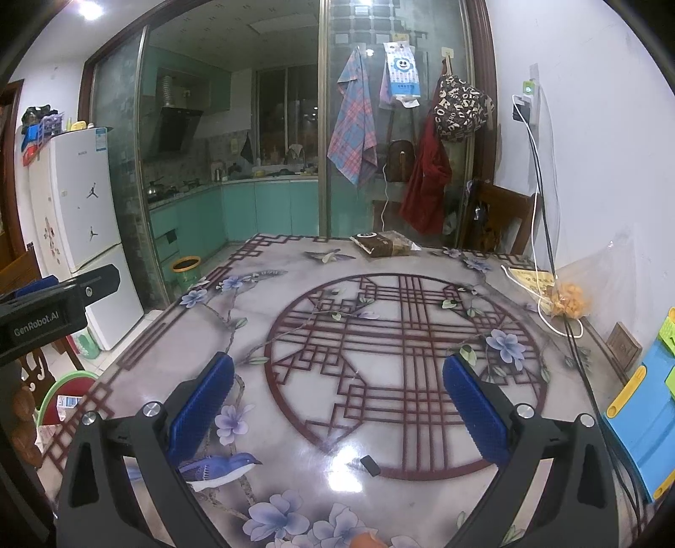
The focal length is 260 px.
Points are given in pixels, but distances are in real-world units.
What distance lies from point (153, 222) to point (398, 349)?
208.4cm

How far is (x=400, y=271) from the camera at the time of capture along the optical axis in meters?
0.580

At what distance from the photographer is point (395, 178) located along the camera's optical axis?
1057 mm

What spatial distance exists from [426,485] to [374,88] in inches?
49.51

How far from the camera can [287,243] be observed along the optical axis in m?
0.729

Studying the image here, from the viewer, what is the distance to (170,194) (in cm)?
187.8

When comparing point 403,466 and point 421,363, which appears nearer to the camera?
point 403,466

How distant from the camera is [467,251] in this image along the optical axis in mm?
704

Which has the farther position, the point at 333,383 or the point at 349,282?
the point at 349,282

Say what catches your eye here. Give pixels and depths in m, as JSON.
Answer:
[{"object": "small black scrap", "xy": [370, 466], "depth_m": 0.202}, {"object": "yellow-green bucket", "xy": [185, 269], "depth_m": 1.777}, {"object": "brown snack packet", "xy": [386, 243], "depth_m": 0.636}, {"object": "flower-printed table", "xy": [295, 261], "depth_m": 0.618}]

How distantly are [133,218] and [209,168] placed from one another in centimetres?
194.9

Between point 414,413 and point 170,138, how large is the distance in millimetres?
2996

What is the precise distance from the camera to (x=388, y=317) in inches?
16.62

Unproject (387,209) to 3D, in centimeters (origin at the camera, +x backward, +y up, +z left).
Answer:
(-116.5, 34.9, -23.2)

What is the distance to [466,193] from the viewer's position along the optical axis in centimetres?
102.0

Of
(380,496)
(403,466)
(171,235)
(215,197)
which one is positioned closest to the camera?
(380,496)

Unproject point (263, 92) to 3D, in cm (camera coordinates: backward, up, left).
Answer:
(-254.3, 244.0, 94.8)

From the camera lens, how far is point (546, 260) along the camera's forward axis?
0.585 metres
